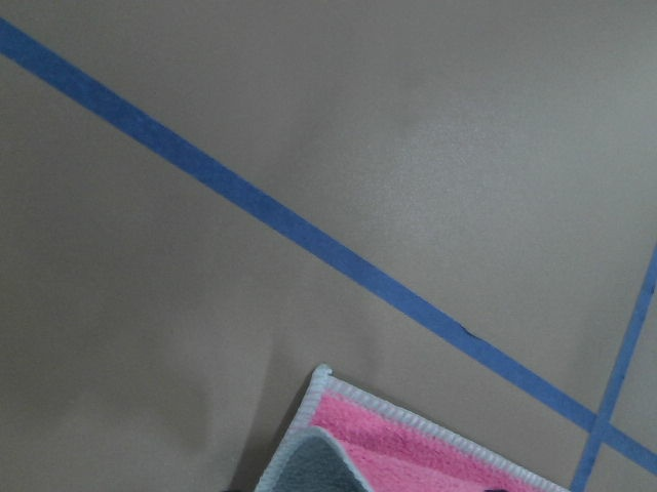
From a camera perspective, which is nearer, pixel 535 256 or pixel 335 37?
pixel 335 37

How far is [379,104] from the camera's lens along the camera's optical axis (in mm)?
206

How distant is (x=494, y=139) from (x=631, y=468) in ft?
0.624

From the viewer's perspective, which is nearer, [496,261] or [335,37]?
[335,37]

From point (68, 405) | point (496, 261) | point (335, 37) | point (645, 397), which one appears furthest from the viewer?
point (645, 397)

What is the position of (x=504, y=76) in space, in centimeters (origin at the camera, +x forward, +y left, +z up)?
(23.2, -8.6, 8.4)

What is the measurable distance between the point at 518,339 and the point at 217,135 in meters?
0.166

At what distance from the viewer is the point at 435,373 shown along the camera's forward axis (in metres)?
0.211

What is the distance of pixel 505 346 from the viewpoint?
225mm

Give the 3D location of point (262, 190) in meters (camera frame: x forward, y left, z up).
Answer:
(0.185, 0.026, 0.023)

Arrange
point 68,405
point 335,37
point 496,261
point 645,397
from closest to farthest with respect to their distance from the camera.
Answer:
1. point 68,405
2. point 335,37
3. point 496,261
4. point 645,397

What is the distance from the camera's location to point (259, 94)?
18.6 centimetres

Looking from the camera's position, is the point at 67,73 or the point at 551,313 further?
the point at 551,313

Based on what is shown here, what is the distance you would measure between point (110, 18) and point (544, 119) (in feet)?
0.657

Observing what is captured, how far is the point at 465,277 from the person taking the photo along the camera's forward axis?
8.60 inches

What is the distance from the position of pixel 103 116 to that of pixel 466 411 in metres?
0.192

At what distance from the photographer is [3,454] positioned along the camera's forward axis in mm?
150

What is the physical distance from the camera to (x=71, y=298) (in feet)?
0.523

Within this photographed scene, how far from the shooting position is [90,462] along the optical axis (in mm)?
160

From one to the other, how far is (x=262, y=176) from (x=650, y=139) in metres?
0.227

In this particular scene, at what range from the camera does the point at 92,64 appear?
0.165 metres

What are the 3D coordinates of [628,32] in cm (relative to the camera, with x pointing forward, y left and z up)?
(26.7, -16.9, 12.2)

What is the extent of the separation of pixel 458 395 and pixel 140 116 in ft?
0.574
